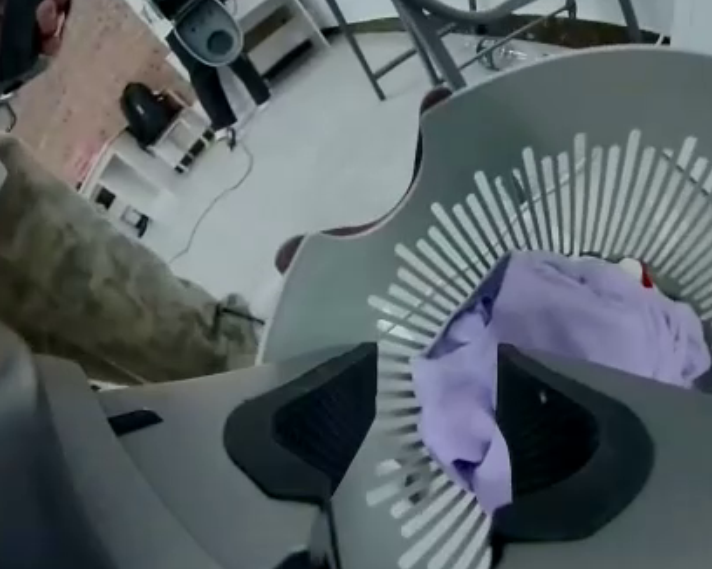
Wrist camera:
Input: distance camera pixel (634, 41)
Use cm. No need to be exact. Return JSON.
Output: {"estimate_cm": 17}
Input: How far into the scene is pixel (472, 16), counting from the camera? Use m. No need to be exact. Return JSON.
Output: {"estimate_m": 0.19}
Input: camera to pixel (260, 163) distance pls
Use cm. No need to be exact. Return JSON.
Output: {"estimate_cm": 113}
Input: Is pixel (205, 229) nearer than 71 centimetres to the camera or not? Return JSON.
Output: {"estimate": false}
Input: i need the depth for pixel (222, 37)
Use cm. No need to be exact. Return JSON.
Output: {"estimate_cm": 107}
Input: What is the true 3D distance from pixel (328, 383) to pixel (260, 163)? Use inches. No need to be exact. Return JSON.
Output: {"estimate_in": 50}
